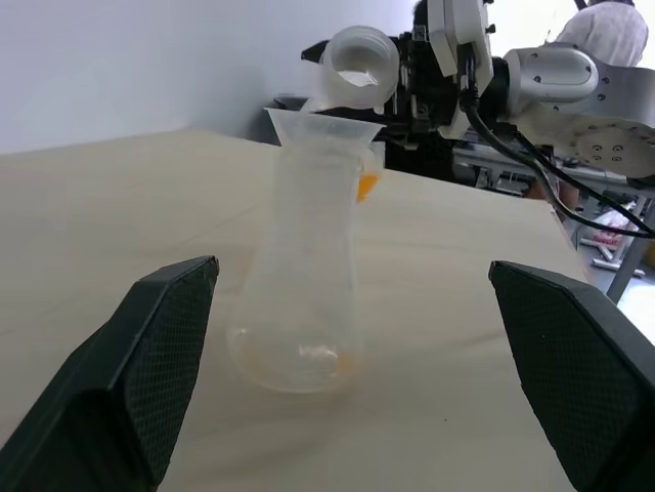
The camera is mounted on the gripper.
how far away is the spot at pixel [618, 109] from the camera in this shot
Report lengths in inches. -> about 9.7 inches
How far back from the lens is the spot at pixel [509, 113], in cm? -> about 25.9 centimetres
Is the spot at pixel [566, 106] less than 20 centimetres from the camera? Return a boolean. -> false
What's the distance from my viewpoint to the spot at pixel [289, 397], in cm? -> about 20.2 centimetres
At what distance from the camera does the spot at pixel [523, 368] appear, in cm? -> about 8.4 centimetres
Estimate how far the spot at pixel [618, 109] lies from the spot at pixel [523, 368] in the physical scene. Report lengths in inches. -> about 9.5 inches
